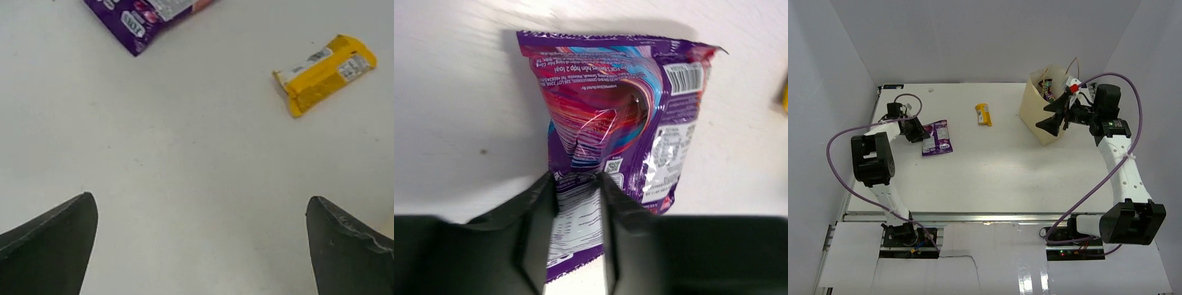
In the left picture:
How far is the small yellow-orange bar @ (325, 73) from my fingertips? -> Roughly 16 inches.
